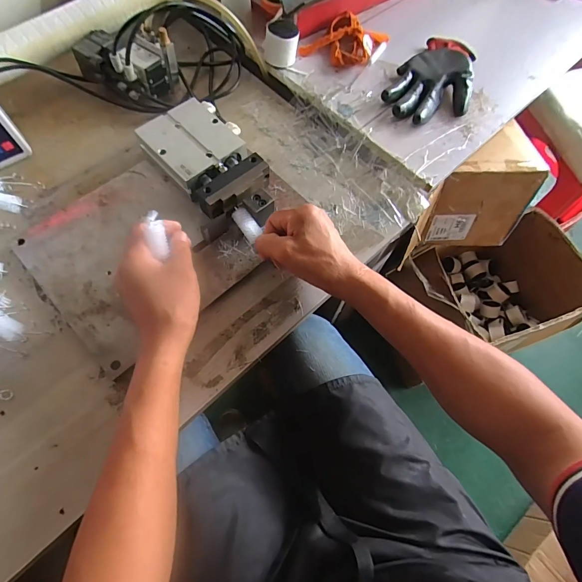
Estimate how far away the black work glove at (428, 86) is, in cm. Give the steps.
Edge pixels: (381, 92), (472, 91)
Physical size ≈ 14.1 cm
Apparent size = √((472 - 381)² + (92 - 91)²) = 91 px
Focal length ≈ 360 px
Depth = focal length × physical size / apparent size = 360 × 14.1 / 91 = 55.8 cm
